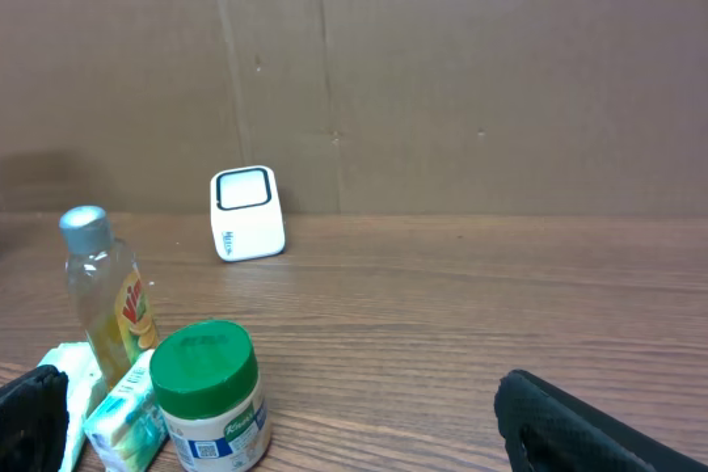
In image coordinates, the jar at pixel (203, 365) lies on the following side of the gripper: left.
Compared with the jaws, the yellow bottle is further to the left in the image.
